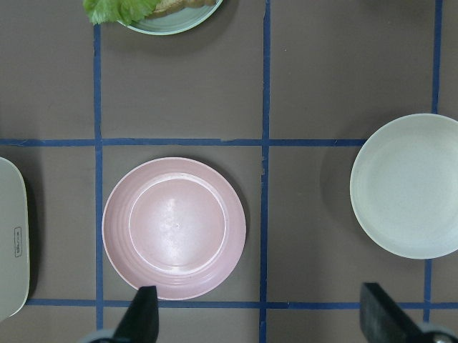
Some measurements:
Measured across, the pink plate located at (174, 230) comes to 20.3 cm.
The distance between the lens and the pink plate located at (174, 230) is 48.9 cm.
